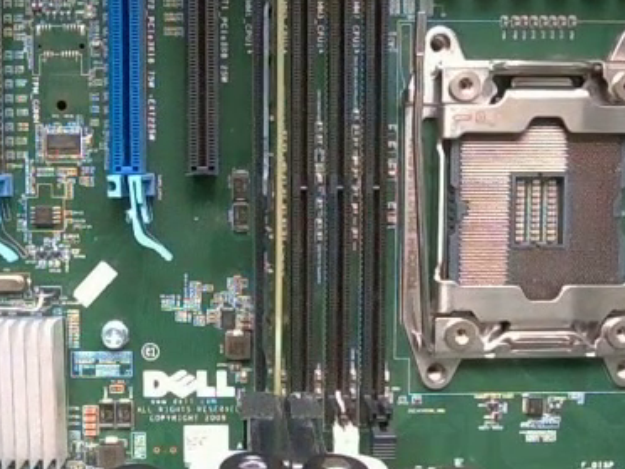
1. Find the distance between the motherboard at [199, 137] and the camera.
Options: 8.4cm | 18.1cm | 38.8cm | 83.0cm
18.1cm
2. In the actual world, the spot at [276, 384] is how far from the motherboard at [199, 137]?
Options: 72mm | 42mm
72mm
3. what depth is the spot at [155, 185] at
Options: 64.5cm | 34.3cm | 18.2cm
18.2cm
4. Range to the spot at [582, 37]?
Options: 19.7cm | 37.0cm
19.7cm
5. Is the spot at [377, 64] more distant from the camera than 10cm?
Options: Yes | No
Yes
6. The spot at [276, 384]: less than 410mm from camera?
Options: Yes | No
Yes
